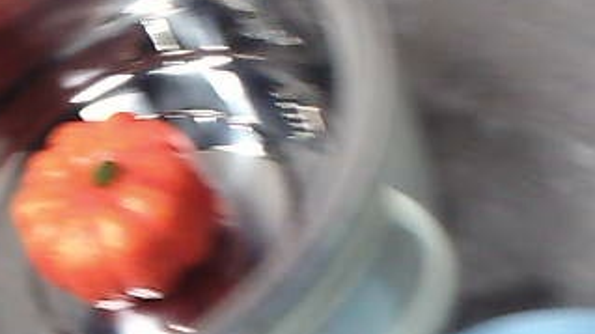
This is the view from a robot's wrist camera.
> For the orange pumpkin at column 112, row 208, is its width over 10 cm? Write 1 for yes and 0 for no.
0
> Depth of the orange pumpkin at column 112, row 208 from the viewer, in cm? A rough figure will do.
That's 32 cm.
